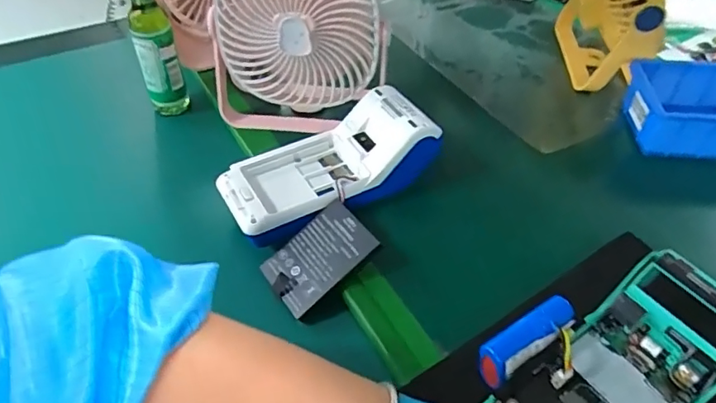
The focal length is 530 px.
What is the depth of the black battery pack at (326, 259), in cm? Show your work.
Endpoints: (277, 295), (358, 219)
Actual span ≈ 8.7 cm
Apparent span = √((358 - 277)² + (295 - 219)²) = 111 px
Depth = focal length · actual span / apparent span = 530 · 8.7 / 111 = 41.5 cm
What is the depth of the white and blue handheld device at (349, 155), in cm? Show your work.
Endpoints: (235, 222), (428, 116)
Actual span ≈ 18.9 cm
Apparent span = √((428 - 235)² + (222 - 116)²) = 220 px
Depth = focal length · actual span / apparent span = 530 · 18.9 / 220 = 45.5 cm
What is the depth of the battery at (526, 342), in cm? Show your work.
Endpoints: (481, 375), (567, 300)
Actual span ≈ 7.2 cm
Apparent span = √((567 - 481)² + (375 - 300)²) = 114 px
Depth = focal length · actual span / apparent span = 530 · 7.2 / 114 = 33.5 cm
